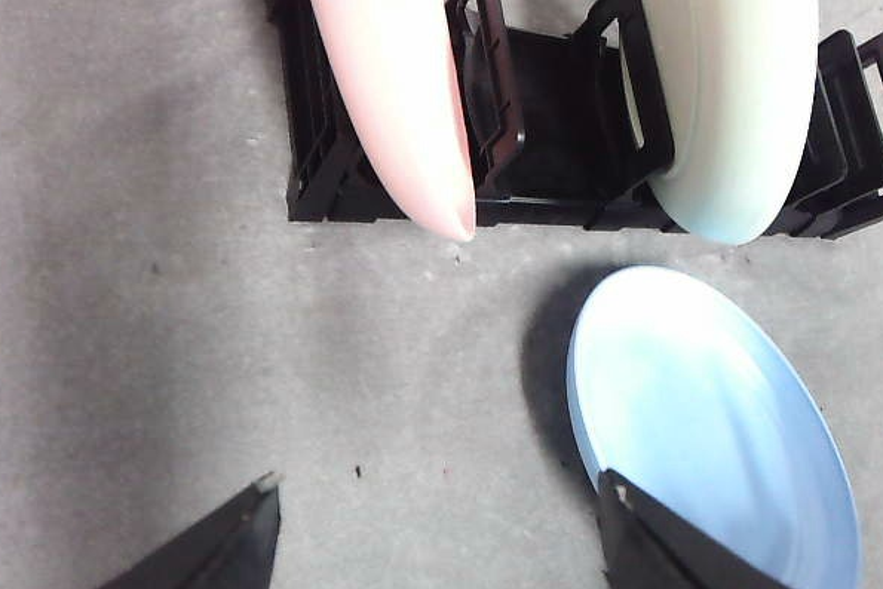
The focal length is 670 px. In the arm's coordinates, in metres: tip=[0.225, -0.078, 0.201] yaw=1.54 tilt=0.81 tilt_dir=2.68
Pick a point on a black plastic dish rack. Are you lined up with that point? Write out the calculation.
Black plastic dish rack: pixel (548, 125)
Where the gripper would land, going straight down: (270, 549)
Error right in the image ≈ 0.135 m
Error up in the image ≈ 0.232 m
Image right, in the arm's axes = (cos(yaw), sin(yaw)) = (cos(1.54), sin(1.54)) = (0.031, 1.000)
Image up, in the arm's axes = (-sin(yaw), cos(yaw)) = (-1.000, 0.031)
Move = error right × image right + error up × image up = 0.135 × (0.031, 1.000) + 0.232 × (-1.000, 0.031) = (-0.228, 0.142) m
New position = tip + move = (0.225, -0.078) + (-0.228, 0.142) = (-0.003, 0.064) m
Length of the move = √((-0.228)² + 0.142²) = 0.269 m
Lined up (within 0.02 m)? 0.269 ≥ 0.02, so no
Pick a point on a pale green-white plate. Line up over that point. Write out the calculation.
Pale green-white plate: pixel (726, 101)
Where the gripper would land, going straight down: (270, 549)
Error right in the image ≈ 0.137 m
Error up in the image ≈ 0.159 m
Image right, in the arm's axes = (cos(yaw), sin(yaw)) = (cos(1.54), sin(1.54)) = (0.031, 1.000)
Image up, in the arm's axes = (-sin(yaw), cos(yaw)) = (-1.000, 0.031)
Move = error right × image right + error up × image up = 0.137 × (0.031, 1.000) + 0.159 × (-1.000, 0.031) = (-0.155, 0.142) m
New position = tip + move = (0.225, -0.078) + (-0.155, 0.142) = (0.070, 0.064) m
Length of the move = √((-0.155)² + 0.142²) = 0.210 m
Lined up to begin with (within 0.02 m)? 0.210 ≥ 0.02, so no
